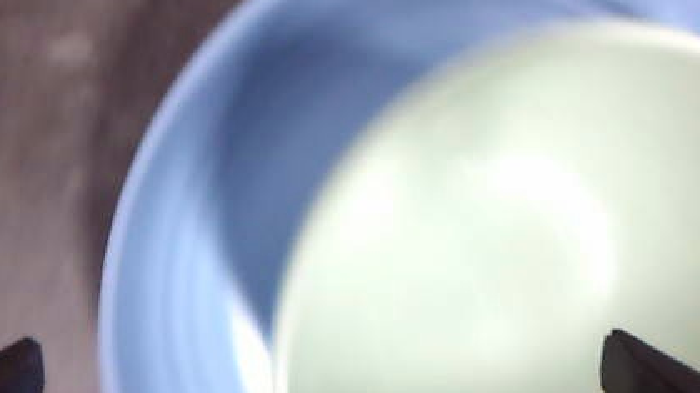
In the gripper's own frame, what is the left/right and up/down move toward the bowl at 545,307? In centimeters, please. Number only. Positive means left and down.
(-6.0, 3.8)
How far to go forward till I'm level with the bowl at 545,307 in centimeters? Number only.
8.0
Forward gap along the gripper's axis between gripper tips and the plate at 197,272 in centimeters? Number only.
5.8
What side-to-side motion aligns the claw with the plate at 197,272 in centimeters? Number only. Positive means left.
3.2
